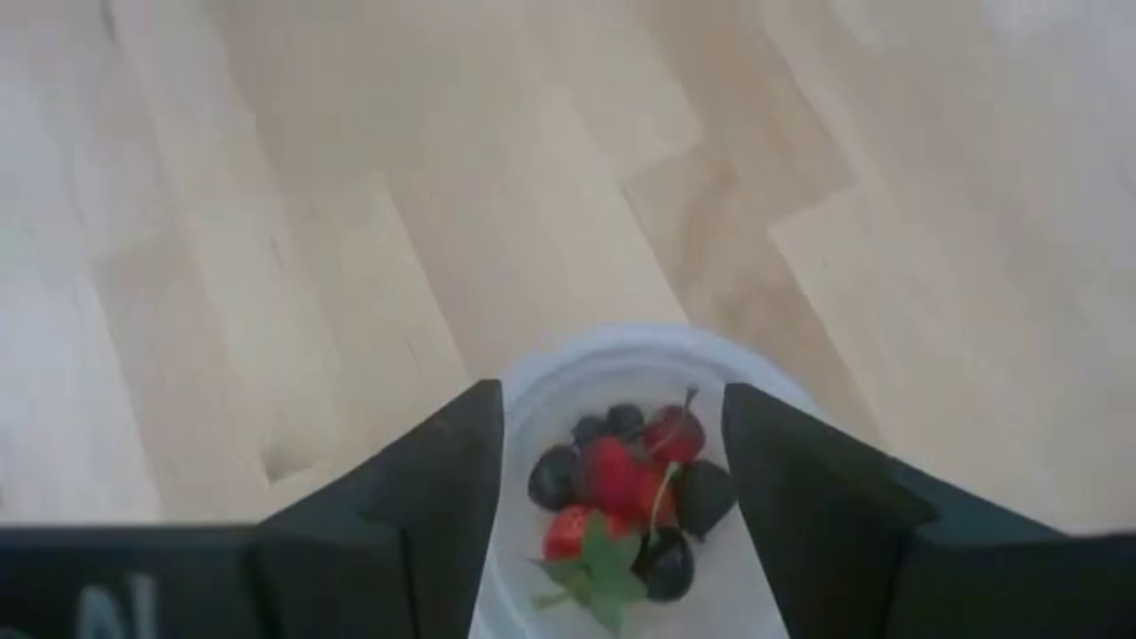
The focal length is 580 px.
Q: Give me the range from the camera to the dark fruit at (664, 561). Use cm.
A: The dark fruit at (664, 561) lies at roughly 19.7 centimeters from the camera.
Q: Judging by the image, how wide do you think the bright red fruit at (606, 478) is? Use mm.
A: The width across the bright red fruit at (606, 478) works out to 22 millimeters.
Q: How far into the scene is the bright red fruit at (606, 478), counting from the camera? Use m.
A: The distance from the camera to the bright red fruit at (606, 478) is 0.200 meters.
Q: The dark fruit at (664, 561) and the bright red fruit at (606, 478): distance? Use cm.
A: The distance from the dark fruit at (664, 561) to the bright red fruit at (606, 478) is 3.4 centimeters.
